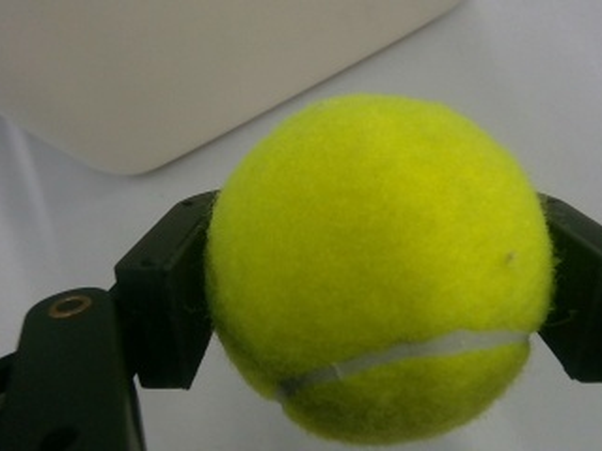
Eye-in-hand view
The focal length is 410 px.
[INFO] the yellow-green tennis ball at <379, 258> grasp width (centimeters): 6.3
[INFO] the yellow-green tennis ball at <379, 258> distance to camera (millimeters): 66
